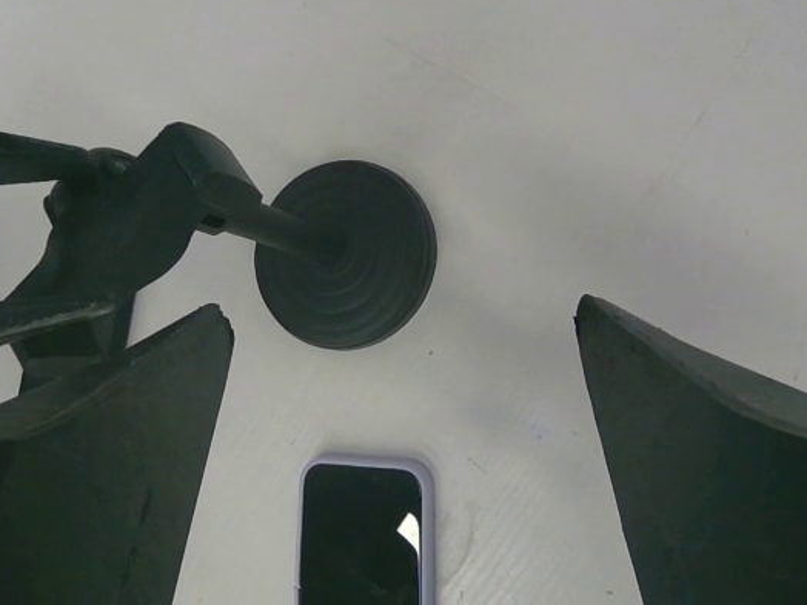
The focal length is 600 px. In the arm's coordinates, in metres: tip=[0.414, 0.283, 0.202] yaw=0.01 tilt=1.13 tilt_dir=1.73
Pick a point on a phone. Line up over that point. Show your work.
Phone: at (367, 508)
Where the gripper would land: (513, 350)
Offset right in the picture ~ -0.081 m
Offset up in the picture ~ -0.083 m
Picture right, in the arm's axes = (cos(yaw), sin(yaw)) = (cos(0.01), sin(0.01)) = (1.000, 0.010)
Picture up, in the arm's axes = (-sin(yaw), cos(yaw)) = (-0.010, 1.000)
Move = offset right * picture right + offset up * picture up = -0.081 * (1.000, 0.010) + (-0.083) * (-0.010, 1.000) = (-0.080, -0.084) m
Goal = tip + move = (0.414, 0.283) + (-0.080, -0.084) = (0.334, 0.199) m
Length of the move = sqrt((-0.080)**2 + (-0.084)**2) = 0.116 m
Lined up before the move (within 0.02 m)? 0.116 >= 0.02, so no
